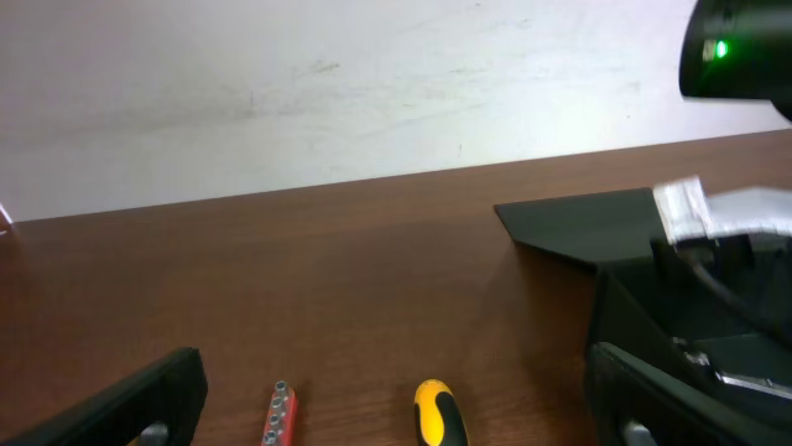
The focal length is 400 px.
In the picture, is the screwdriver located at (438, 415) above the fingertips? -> No.
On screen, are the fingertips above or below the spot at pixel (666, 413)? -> The fingertips appear above the spot at pixel (666, 413) in the photo.
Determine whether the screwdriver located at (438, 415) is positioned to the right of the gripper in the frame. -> yes
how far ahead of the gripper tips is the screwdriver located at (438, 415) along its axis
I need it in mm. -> About 94 mm along the axis.
